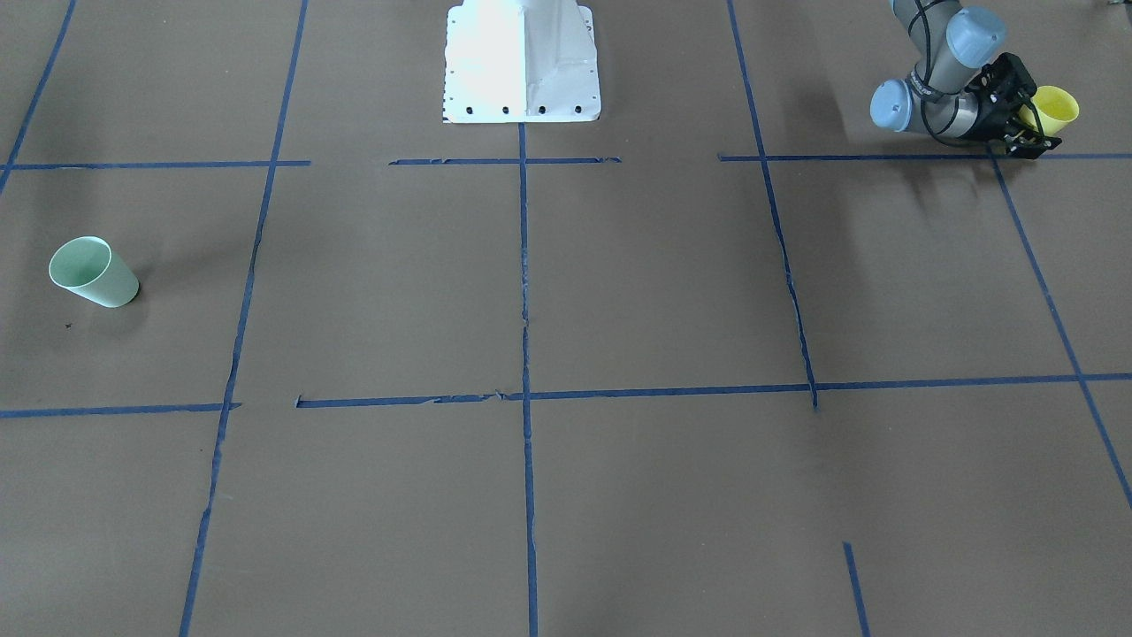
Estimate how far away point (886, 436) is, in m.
0.837
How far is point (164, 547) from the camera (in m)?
0.735
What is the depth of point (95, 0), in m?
1.086
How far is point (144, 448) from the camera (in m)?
0.785
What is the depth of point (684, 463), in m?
0.808
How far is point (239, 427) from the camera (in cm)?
80.3
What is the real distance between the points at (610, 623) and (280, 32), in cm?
109.6
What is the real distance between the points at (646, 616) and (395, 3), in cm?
110.1
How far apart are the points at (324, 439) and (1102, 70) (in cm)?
149.5
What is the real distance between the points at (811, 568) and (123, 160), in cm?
117.0
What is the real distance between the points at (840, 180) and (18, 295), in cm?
124.9
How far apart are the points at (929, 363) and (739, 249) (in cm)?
31.6
